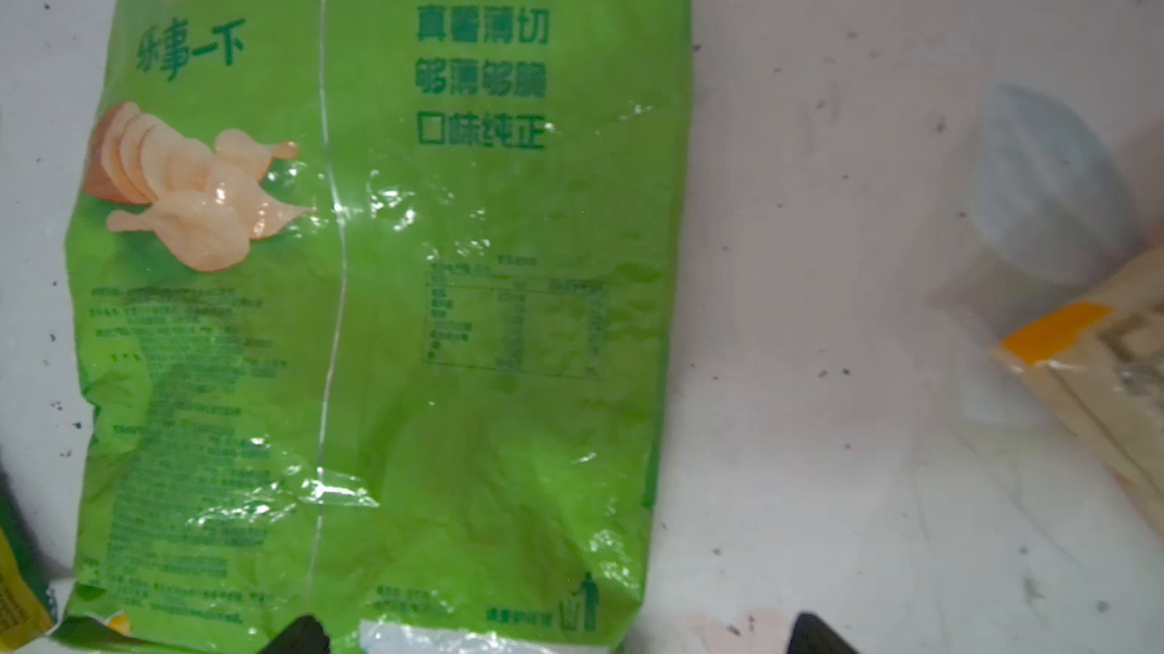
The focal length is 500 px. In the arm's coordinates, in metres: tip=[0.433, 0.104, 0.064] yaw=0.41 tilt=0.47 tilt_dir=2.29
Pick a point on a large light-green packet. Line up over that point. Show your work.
Large light-green packet: at (373, 239)
Spot straight below the gripper: (568, 566)
Error right in the picture ≈ -0.053 m
Error up in the picture ≈ 0.080 m
Picture right, in the arm's axes = (cos(yaw), sin(yaw)) = (cos(0.41), sin(0.41)) = (0.917, 0.399)
Picture up, in the arm's axes = (-sin(yaw), cos(yaw)) = (-0.399, 0.917)
Move = error right × picture right + error up × picture up = -0.053 × (0.917, 0.399) + 0.080 × (-0.399, 0.917) = (-0.081, 0.052) m
Target = tip + move = (0.433, 0.104) + (-0.081, 0.052) = (0.352, 0.156) m
Distance to move = √((-0.081)² + 0.052²) = 0.096 m
Lined up already (within 0.02 m)? 0.096 ≥ 0.02, so no
